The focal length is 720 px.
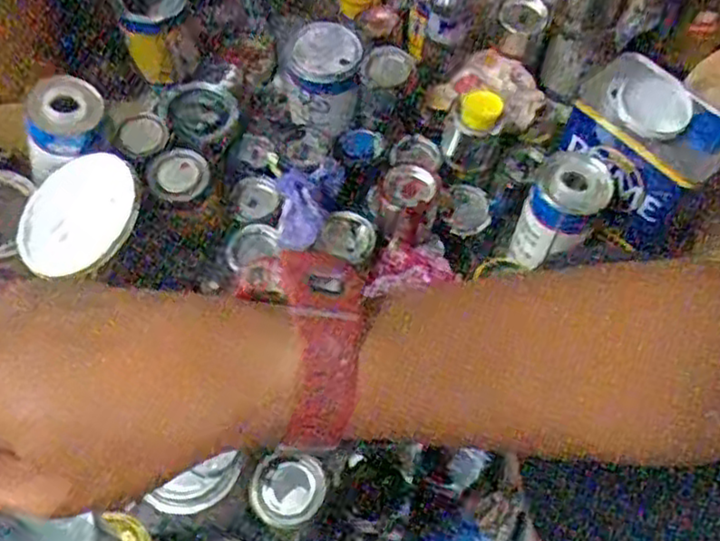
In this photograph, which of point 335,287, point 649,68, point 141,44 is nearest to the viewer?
point 335,287

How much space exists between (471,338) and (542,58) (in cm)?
80.1

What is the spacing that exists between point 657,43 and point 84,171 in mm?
707

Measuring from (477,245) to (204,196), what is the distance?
334 millimetres

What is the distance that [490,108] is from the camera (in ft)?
2.785

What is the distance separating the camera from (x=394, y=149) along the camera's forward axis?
35.46 inches

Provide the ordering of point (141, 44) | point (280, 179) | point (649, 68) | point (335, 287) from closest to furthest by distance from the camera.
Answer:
point (335, 287) → point (649, 68) → point (280, 179) → point (141, 44)

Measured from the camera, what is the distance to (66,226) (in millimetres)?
786

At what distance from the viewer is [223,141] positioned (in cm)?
92.3

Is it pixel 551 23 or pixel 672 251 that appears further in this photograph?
pixel 551 23

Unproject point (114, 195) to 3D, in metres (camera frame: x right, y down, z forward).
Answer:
(-0.269, -0.082, 0.791)

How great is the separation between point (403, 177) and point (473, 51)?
27.8cm

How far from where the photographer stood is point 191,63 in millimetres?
998

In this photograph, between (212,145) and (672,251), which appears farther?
(212,145)

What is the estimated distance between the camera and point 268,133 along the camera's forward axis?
91.7cm

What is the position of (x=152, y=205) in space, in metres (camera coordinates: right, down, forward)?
(-0.239, -0.075, 0.830)

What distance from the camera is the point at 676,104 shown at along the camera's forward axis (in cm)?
72.6

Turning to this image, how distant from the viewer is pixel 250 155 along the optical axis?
3.017 ft

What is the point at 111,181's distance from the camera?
0.792m

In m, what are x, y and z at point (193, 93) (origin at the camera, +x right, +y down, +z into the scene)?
(-0.215, -0.229, 0.930)

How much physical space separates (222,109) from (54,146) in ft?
0.701

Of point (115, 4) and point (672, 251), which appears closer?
point (672, 251)

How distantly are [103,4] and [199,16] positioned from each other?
13.0 cm
